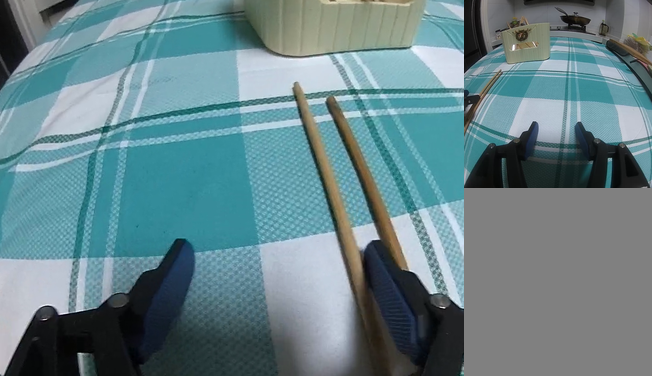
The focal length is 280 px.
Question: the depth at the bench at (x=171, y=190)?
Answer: 147 mm.

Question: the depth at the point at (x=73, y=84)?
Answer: 229 mm.

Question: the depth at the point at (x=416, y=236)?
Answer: 112 mm.

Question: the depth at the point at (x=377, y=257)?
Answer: 96 mm.

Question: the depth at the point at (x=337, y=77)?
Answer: 183 mm.

